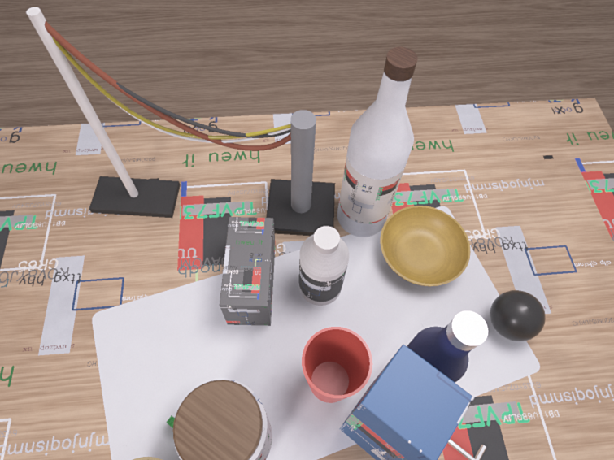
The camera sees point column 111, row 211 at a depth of 27 inches.
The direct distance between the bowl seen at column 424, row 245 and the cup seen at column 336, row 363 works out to 9 inches.
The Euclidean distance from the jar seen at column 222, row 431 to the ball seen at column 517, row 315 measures 15 inches.
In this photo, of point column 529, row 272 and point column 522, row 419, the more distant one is point column 529, row 272.
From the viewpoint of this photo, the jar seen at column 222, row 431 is 17 inches away.
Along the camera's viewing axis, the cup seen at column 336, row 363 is 23 inches out.
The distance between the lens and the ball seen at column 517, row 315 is 23 inches.
